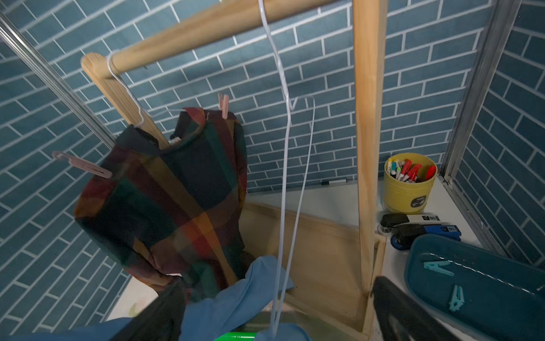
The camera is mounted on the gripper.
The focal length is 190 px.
Test item: indicate whether the dark plaid shirt at [165, 206] is located left or right of the gripper.
left
If the hand keeps moving straight where it points, how far until the fingertips are level with the dark plaid shirt at [165, 206] (centimetres)? Number only.
29.3
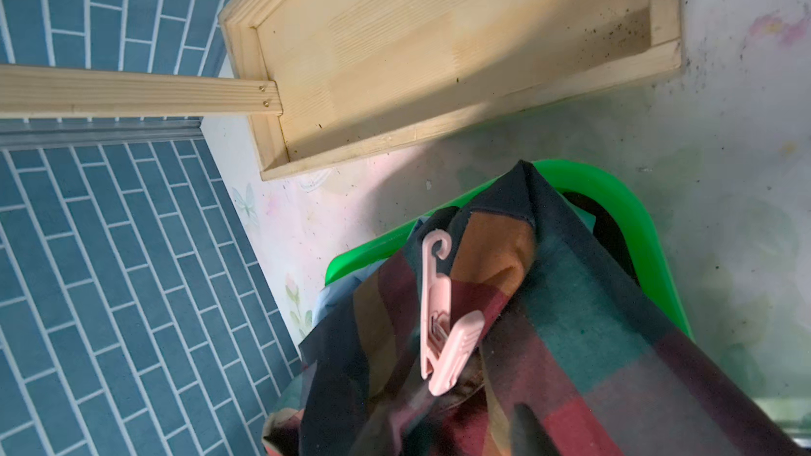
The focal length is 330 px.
Test item: indicate whether the green basket at [624, 203] is located left or right of the gripper.
right
If the hand keeps moving straight where it points, how far until the fingertips are level with the green basket at [624, 203] (centimetres)? Number only.
12.4
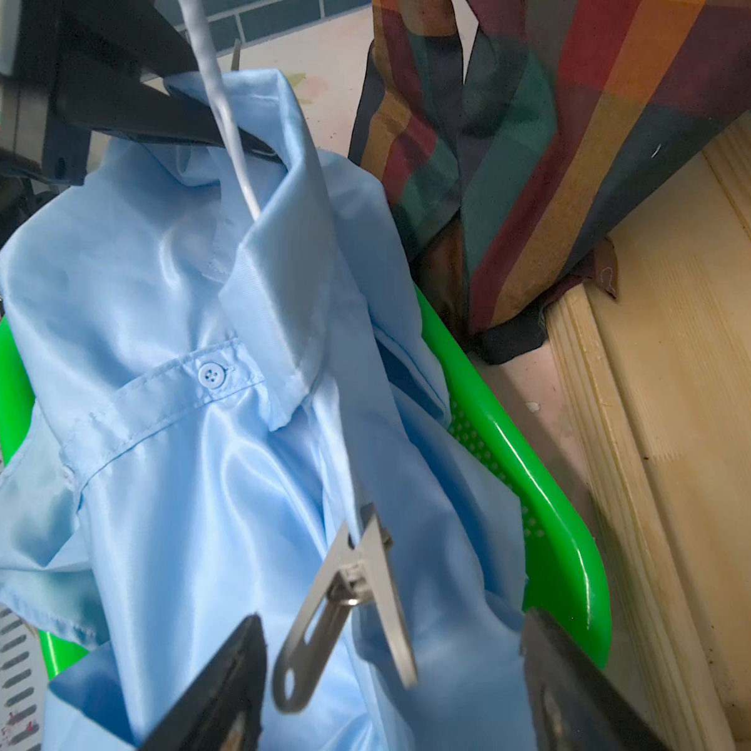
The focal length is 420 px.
Test item: indicate whether the green basket at [557, 521] is located left or right of the gripper.
right
If the hand keeps moving straight where it points, how far until the fingertips are level with the light blue shirt at [181, 455] (centimetres)? Number only.
9.3
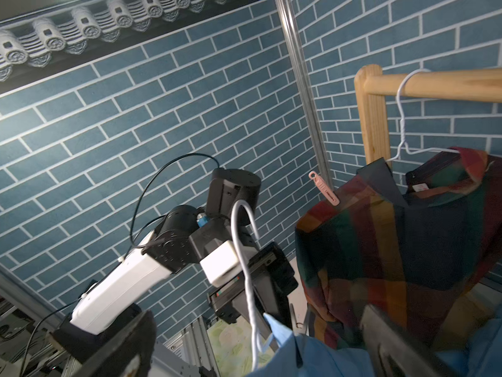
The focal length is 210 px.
Test item: indicate whether the plaid shirt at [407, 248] is located left or right of the gripper.
right
If the hand keeps moving straight where it points, how far until the fingertips are level with the plaid shirt (centimetres)? Number only.
23.6
